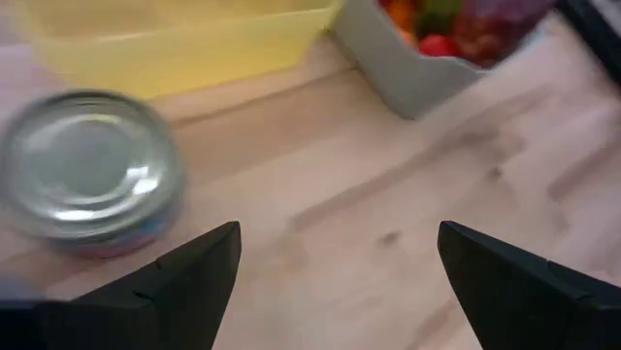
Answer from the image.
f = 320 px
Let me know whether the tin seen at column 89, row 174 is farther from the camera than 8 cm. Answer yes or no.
Yes.
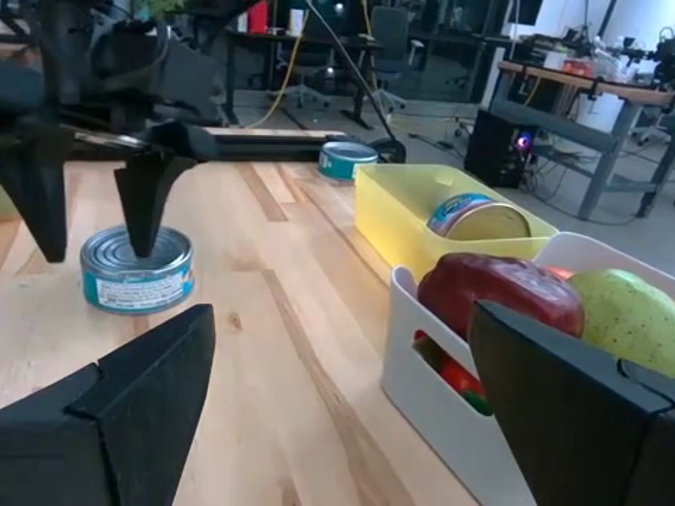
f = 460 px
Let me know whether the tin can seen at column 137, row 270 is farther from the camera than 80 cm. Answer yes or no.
No.
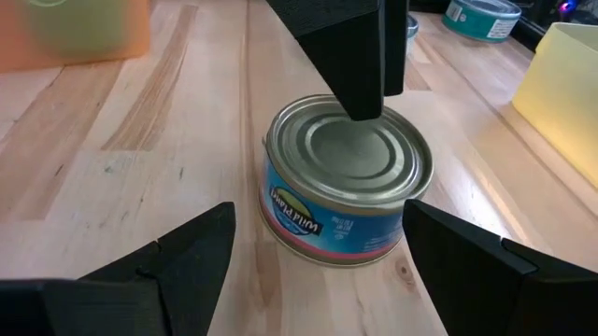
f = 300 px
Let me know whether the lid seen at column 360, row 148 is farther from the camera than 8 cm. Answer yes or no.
Yes.
